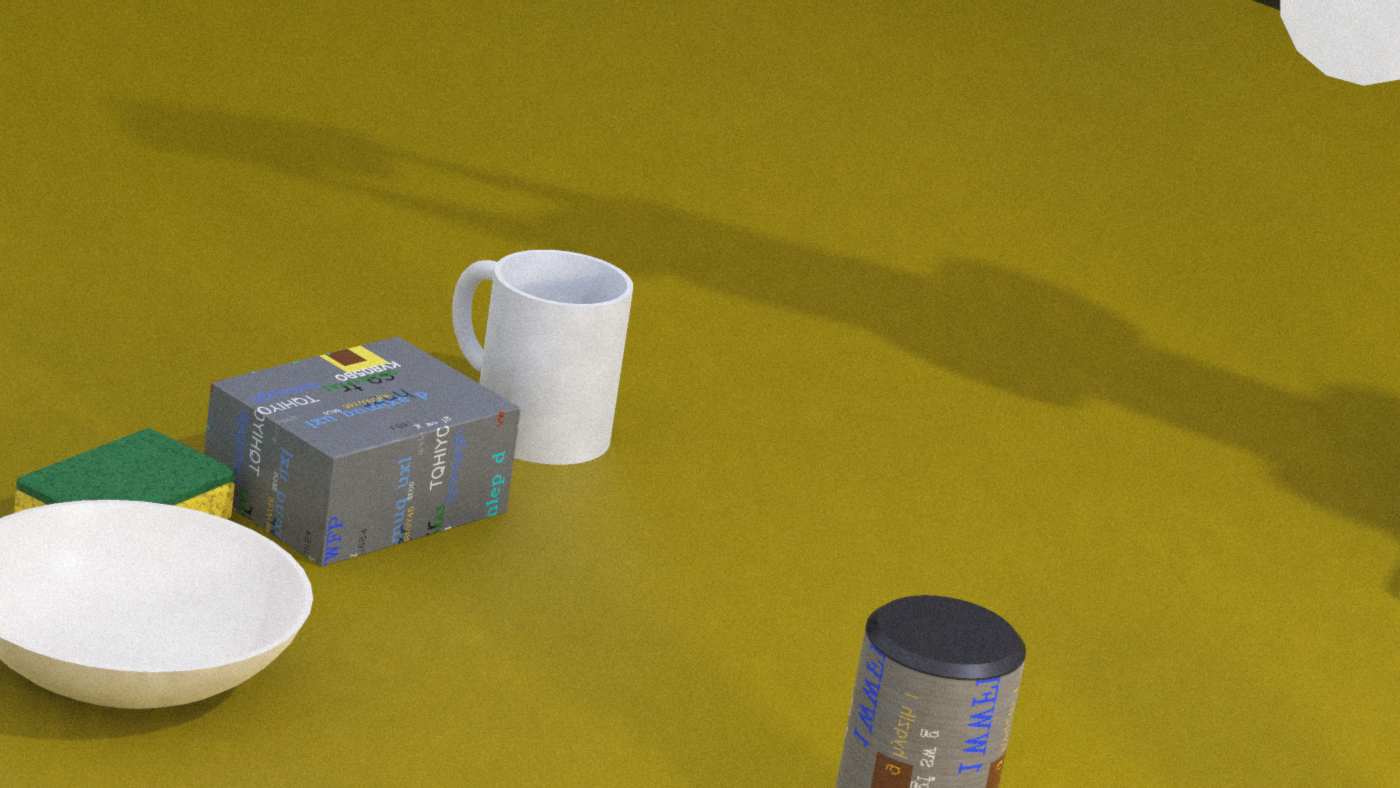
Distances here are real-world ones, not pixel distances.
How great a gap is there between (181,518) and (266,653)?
128 mm

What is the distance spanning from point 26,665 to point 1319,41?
2.277 ft

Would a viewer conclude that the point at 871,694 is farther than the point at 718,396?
No

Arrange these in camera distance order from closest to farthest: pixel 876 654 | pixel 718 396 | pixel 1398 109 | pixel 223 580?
pixel 876 654, pixel 223 580, pixel 718 396, pixel 1398 109

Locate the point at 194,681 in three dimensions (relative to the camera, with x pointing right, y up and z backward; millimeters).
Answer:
(-212, -121, -1557)

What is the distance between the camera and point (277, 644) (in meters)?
1.580

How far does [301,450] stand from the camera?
173.1 centimetres

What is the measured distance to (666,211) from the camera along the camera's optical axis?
2.214 meters

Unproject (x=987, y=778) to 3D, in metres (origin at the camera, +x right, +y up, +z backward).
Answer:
(0.117, -0.156, -1.510)

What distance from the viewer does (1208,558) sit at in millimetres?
1888

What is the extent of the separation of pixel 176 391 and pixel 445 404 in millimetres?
178

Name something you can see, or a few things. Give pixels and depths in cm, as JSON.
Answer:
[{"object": "mug", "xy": [550, 347], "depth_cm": 184.9}, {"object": "bowl", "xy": [142, 601], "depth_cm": 166.8}]

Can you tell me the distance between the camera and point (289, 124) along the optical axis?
2.254 meters

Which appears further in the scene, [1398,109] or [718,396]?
[1398,109]

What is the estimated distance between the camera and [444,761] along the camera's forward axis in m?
1.594

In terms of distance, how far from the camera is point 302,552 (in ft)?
5.728

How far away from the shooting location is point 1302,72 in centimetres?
263.6

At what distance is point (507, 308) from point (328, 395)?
0.121 metres
